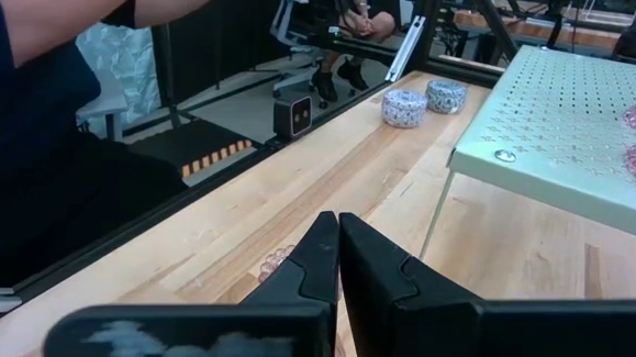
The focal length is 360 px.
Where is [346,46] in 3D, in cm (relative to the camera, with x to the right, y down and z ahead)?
(6.6, -30.9, 83.2)

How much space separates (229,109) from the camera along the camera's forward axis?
98.72 inches

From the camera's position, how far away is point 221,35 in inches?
101.51

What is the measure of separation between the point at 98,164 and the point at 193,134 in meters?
1.60

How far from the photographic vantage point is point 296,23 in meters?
2.48

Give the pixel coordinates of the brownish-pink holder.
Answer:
(277, 263)

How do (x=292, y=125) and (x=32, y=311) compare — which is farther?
(x=292, y=125)

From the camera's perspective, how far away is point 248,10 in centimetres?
271.9

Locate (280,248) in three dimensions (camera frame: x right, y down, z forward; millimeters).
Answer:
(-31, 58, 296)

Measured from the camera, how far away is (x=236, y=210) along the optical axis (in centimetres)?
33.0

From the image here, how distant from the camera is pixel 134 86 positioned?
2064mm

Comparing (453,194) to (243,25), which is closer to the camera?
(453,194)

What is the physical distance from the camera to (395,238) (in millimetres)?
319

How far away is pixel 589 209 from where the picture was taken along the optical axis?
156 millimetres

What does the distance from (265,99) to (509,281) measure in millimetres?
2571

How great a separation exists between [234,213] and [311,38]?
2.184 ft

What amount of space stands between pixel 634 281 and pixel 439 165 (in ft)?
0.66

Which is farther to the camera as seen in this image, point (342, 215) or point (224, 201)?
point (224, 201)
